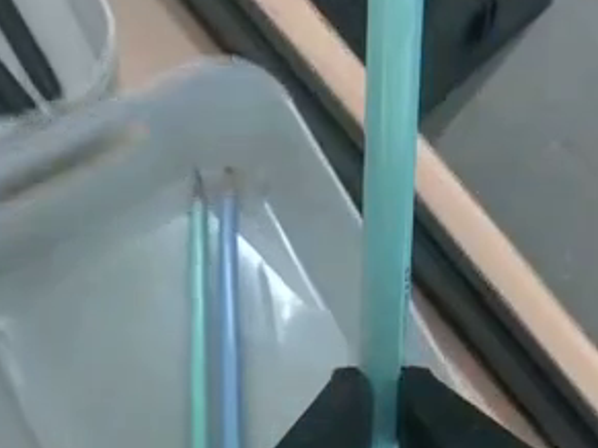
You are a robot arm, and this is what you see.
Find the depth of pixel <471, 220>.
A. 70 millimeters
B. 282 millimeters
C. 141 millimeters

B.

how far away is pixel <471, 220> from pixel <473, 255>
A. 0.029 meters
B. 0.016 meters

B.

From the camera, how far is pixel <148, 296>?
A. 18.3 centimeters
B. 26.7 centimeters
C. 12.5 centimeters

B.

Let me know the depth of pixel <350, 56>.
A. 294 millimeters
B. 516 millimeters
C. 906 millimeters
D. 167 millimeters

A.

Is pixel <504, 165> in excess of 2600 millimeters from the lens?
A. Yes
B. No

B.

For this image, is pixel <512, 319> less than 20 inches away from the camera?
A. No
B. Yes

B.

